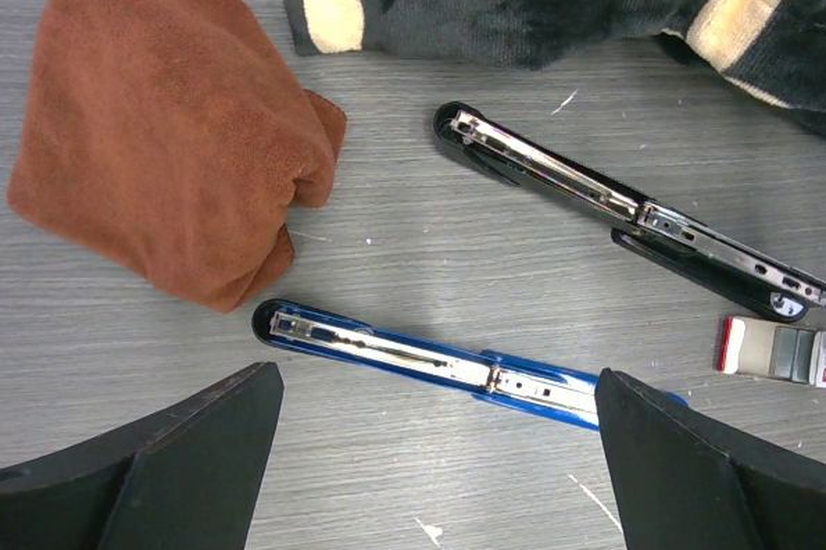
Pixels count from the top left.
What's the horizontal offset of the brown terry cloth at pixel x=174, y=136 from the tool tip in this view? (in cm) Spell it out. left: twelve centimetres
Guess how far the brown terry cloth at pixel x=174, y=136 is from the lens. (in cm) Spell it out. twenty-five centimetres
